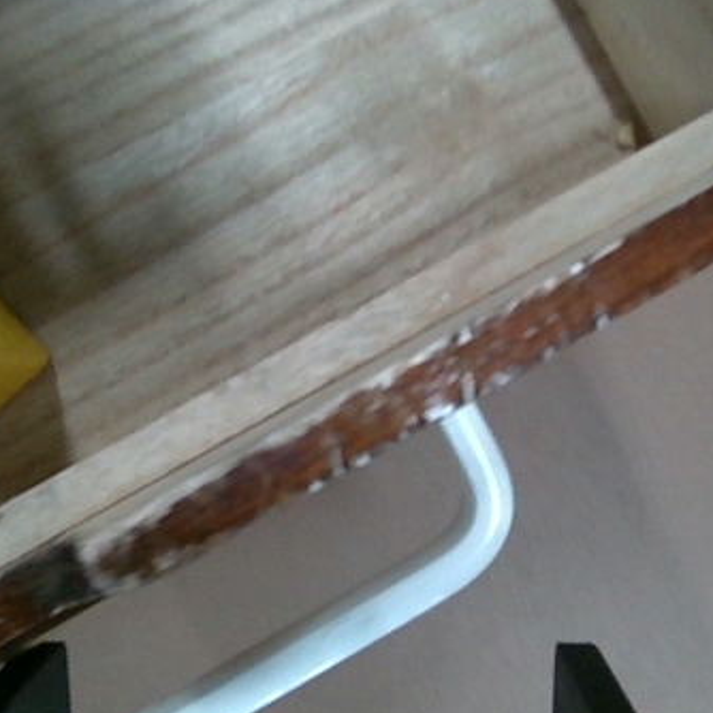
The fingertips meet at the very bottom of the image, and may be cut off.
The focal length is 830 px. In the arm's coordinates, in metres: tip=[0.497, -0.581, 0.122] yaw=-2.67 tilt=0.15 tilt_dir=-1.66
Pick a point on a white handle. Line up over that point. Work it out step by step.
White handle: pixel (314, 647)
Where the gripper would land: (305, 565)
Offset right in the image: about 0.001 m
Offset up in the image: about 0.013 m (as if seen from straight overhead; perspective puts the point's pixel below the landing spot)
Image right, in the arm's axes = (cos(yaw), sin(yaw)) = (cos(-2.67), sin(-2.67)) = (-0.891, -0.454)
Image up, in the arm's axes = (-sin(yaw), cos(yaw)) = (0.454, -0.891)
Move = offset right * image right + offset up * image up = 0.001 * (-0.891, -0.454) + 0.013 * (0.454, -0.891) = (0.005, -0.012) m
Goal = tip + move = (0.497, -0.581) + (0.005, -0.012) = (0.502, -0.593) m
Length of the move = sqrt(0.005^2 + (-0.012)^2) = 0.013 m
Lined up to begin with (within 0.02 m)? 0.013 < 0.02, so yes
